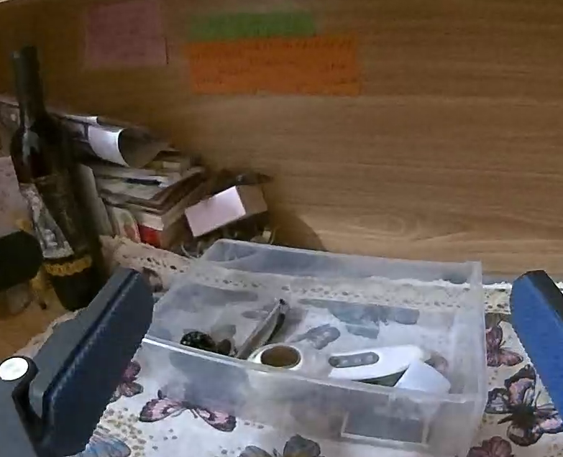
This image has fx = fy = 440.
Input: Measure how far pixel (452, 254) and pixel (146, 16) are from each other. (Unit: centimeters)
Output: Roughly 47.1 cm.
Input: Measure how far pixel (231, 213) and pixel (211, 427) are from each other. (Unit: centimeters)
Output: Roughly 23.3 cm.
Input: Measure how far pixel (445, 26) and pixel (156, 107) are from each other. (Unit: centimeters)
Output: Roughly 36.2 cm.
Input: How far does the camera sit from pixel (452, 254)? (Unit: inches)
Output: Roughly 19.5 in.
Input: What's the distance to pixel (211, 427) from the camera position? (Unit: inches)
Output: Roughly 12.7 in.
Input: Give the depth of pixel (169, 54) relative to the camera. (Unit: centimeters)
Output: Roughly 49.9 cm.
